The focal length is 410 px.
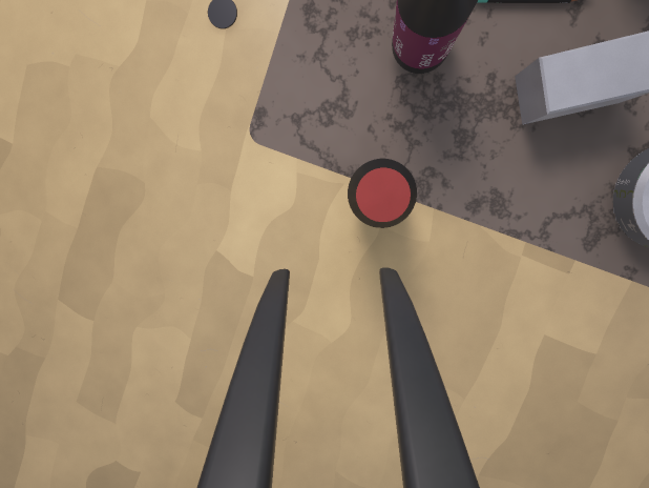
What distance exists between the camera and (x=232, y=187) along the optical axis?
0.37 metres

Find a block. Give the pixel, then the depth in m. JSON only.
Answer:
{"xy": [588, 77], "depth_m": 0.276}

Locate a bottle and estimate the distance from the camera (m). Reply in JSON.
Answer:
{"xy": [382, 192], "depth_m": 0.229}

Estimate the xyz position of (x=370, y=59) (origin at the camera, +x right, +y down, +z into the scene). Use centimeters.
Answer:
(3.8, -15.2, 34.1)

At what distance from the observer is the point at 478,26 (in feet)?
1.07

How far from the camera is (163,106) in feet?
1.21

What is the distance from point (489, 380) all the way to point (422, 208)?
0.539 ft

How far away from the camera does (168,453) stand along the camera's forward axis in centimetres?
41.7

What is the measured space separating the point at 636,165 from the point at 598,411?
0.21 metres

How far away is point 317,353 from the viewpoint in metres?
0.38

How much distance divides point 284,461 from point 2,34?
18.61 inches

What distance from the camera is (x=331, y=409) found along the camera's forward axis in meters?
0.39

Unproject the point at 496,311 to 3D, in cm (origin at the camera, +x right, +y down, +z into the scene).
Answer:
(14.9, 5.9, 35.8)

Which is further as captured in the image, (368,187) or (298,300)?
(298,300)

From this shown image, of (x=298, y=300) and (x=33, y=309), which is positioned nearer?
(x=298, y=300)

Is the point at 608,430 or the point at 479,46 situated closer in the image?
the point at 479,46

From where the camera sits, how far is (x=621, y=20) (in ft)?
1.03

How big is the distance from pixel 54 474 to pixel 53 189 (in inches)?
11.67

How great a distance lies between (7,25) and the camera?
374mm

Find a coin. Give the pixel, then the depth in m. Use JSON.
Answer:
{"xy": [222, 12], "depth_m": 0.348}
